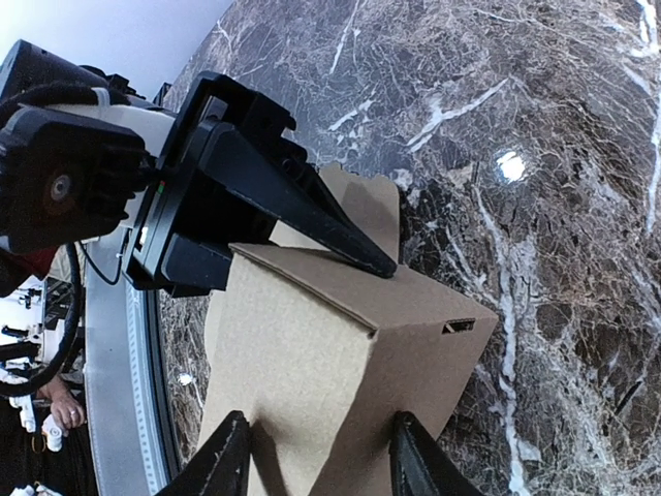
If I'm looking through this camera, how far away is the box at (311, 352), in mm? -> The depth is 82 millimeters.
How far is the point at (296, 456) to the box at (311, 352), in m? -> Just about 0.028 meters.
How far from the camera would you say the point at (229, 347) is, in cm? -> It's 10.5 centimeters away.
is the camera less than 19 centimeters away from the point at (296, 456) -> yep
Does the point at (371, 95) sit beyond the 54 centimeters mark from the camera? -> nope
